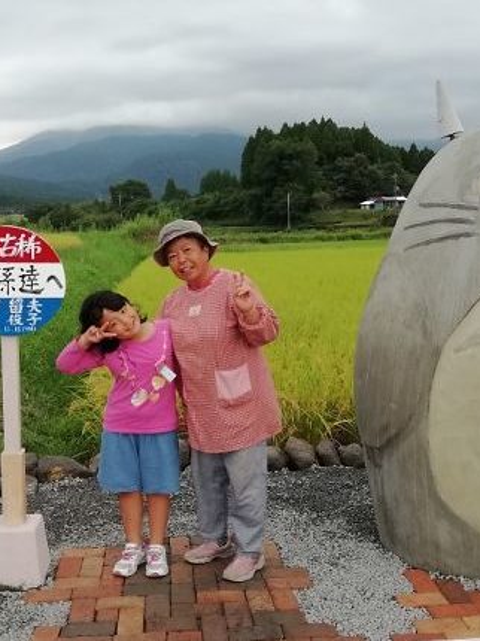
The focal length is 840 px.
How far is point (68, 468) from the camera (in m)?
4.95
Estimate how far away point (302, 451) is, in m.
5.02
